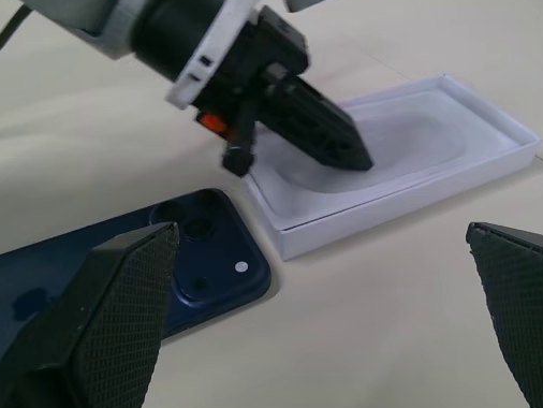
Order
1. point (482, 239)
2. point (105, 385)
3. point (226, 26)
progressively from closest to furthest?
point (105, 385) < point (482, 239) < point (226, 26)

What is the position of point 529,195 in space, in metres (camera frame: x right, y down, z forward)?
(0.142, -0.005, 0.227)

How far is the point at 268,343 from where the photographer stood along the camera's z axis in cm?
17.9

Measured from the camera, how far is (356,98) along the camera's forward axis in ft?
0.96

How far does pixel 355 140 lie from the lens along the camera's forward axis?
236 mm

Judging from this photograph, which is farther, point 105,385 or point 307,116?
point 307,116

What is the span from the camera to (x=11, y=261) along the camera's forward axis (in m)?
0.21

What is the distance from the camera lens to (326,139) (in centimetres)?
23.3

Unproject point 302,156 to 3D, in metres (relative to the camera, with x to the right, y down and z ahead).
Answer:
(0.019, -0.029, 0.256)

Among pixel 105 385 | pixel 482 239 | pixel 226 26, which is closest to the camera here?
pixel 105 385

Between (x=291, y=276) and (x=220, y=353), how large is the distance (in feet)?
0.16

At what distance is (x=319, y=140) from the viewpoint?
0.23 meters

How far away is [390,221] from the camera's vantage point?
0.718 ft

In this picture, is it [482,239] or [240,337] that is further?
[240,337]

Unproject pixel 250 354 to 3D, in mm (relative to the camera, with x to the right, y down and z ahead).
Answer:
(-9, 63, 176)

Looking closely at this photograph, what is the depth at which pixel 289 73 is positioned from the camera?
8.40 inches

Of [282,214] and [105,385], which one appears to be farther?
[282,214]

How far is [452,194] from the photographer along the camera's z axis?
23.0 centimetres

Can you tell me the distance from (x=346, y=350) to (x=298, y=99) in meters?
0.12

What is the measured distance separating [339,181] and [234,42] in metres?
0.09

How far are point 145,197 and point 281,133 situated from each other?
0.09m

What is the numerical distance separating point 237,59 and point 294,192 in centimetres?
7.6

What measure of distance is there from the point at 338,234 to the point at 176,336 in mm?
91
